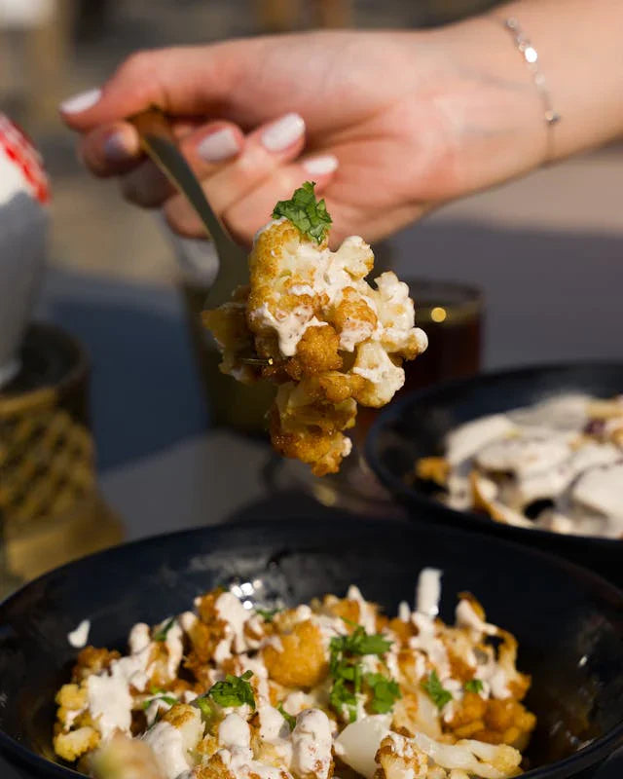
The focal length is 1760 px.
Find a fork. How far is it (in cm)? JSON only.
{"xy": [200, 204], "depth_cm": 59.3}
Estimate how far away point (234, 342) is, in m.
0.51
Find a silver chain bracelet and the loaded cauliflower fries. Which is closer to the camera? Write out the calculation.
Silver chain bracelet: at (536, 79), depth: about 71.4 cm
Loaded cauliflower fries: at (314, 331), depth: about 48.0 cm
Compare the depths: 48.0 < 71.4
Closer to the camera: loaded cauliflower fries
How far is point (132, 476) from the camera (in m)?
0.75
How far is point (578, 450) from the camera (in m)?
0.61
